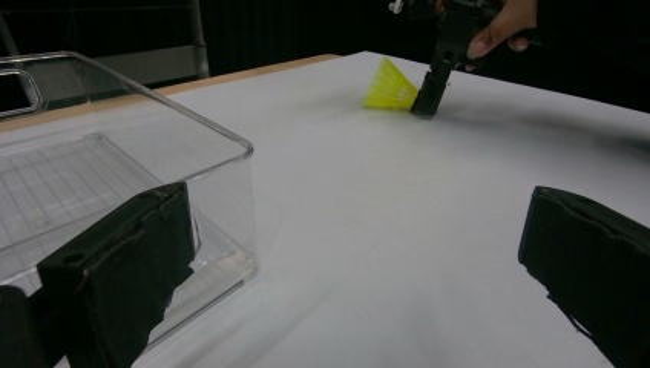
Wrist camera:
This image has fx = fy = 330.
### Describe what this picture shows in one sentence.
Between two black gripper jaws, a white tabletop holds a clear plastic bin on the left, while a hand at the back holds a black device next to a yellow shuttlecock.

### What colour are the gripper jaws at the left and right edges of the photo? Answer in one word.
Black

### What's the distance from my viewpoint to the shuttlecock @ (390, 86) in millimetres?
407

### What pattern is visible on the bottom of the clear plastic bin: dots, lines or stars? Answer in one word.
Lines

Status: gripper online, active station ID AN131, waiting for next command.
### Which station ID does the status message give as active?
Station AN131

